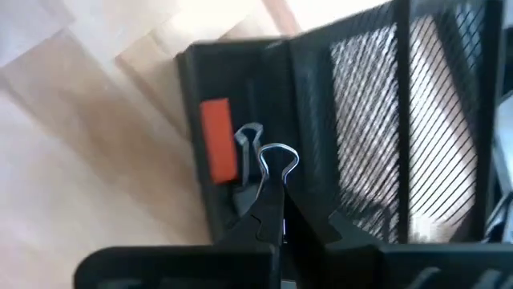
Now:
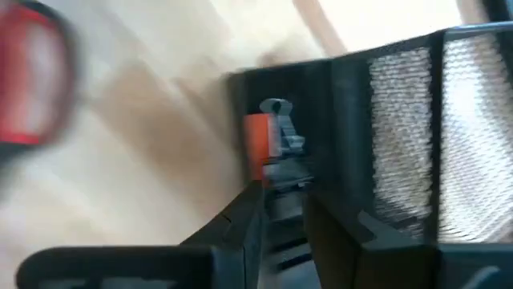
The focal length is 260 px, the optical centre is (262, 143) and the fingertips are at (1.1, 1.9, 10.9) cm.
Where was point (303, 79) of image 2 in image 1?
[261, 65]
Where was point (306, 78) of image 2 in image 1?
[265, 64]
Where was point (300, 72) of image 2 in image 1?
[258, 56]
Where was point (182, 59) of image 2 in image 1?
[123, 34]
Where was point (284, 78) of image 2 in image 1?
[239, 60]
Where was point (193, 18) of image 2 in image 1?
out of view
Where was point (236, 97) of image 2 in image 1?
[186, 79]
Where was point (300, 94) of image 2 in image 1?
[260, 81]
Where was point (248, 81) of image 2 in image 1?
[200, 62]
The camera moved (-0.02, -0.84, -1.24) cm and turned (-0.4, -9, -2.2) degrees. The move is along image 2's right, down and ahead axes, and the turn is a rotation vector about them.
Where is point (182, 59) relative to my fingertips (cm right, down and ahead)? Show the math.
Match in image 1: (123, 34)
Lens distortion: small
Without the rotation = (123, 34) rotated by (0.4, 9, 2.2) degrees = (175, 35)
Shift in y = 35 - 59 = -24 px
Pixels from centre = 35 - 143 = -108 px
Depth = (focal length × move down - pixels from centre × move ahead) / shift = (260 × (-0.84) - (-108) × (-1.24)) / (-24) = (-218.4 - 133.92) / (-24) = -352.32 / (-24) = 14.7 cm
Right of the camera = (x - centre x) × depth / focal length = (182 - 262) × 14.7 / 260 = -4.5 cm
Down from the camera = (y - centre y) × depth / focal length = (59 - 143) × 14.7 / 260 = -4.7 cm
Offset = (right, down, depth) - fingertips = (-4.5, -4.7, 14.7) - (1.1, 1.9, 10.9) = (-5.6, -6.6, 3.8) cm
Between the fingers? no
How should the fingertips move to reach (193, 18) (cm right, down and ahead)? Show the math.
Match in image 1: out of view, so can't triangulate
Depth ≈ 14.5 cm
Right of the camera = (x - centre x) × depth / focal length = (193 - 262) × 14.5 / 260 = -3.8 cm
Down from the camera = (y - centre y) × depth / focal length = (18 - 143) × 14.5 / 260 = -7.0 cm
Offset = (right, down, depth) - fingertips = (-3.8, -7.0, 14.5) - (1.1, 1.9, 10.9) = (-4.9, -8.9, 3.6) cm
Between the fingers? no
